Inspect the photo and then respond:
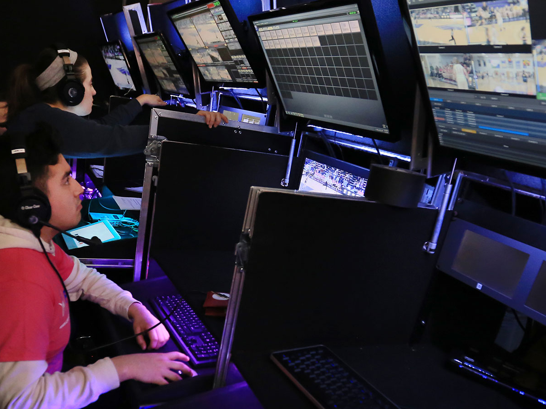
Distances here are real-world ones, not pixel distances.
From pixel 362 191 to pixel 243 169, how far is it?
44 centimetres

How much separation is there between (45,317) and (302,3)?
3.25ft

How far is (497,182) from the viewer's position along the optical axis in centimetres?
106

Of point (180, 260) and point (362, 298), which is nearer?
point (362, 298)

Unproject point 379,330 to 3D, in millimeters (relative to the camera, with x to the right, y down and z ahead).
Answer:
(265, 315, 1138)

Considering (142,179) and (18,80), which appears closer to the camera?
(18,80)

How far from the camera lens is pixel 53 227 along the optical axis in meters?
1.10

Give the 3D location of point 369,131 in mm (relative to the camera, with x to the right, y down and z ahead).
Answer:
(284, -217, 1354)

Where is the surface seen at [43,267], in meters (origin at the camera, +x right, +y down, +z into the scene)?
(-0.54, 0.15, 1.03)

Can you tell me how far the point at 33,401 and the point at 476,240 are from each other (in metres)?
1.02

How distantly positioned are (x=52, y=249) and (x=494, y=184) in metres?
1.16

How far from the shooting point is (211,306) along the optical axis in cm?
113

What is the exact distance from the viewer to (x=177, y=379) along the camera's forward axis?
1.05 metres

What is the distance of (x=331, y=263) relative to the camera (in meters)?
1.02

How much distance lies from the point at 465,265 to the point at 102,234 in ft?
4.74

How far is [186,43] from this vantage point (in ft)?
7.33

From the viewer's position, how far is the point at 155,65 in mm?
3016

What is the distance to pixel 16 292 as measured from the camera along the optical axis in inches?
35.8

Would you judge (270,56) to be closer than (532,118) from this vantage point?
No

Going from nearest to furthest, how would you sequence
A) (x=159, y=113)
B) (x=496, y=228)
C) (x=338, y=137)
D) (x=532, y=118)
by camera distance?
(x=532, y=118)
(x=496, y=228)
(x=159, y=113)
(x=338, y=137)

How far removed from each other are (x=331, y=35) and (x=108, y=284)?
0.99 metres

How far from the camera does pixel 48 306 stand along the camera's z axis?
3.24 ft

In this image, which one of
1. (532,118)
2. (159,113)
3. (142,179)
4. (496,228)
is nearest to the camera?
(532,118)
